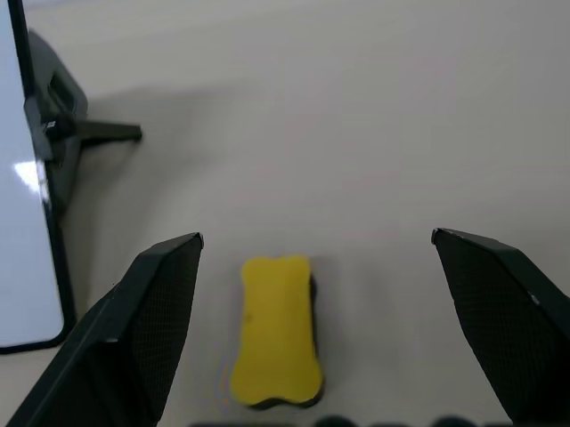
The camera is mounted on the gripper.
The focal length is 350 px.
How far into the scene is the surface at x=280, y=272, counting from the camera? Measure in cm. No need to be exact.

Approx. 17cm

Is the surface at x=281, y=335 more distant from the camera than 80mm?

Yes

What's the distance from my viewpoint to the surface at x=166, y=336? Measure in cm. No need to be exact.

Approx. 7cm

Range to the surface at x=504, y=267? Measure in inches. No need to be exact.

Approx. 3in

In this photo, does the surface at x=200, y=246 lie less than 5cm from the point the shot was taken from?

No

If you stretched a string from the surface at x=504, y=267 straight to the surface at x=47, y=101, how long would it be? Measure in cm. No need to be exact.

Approx. 22cm

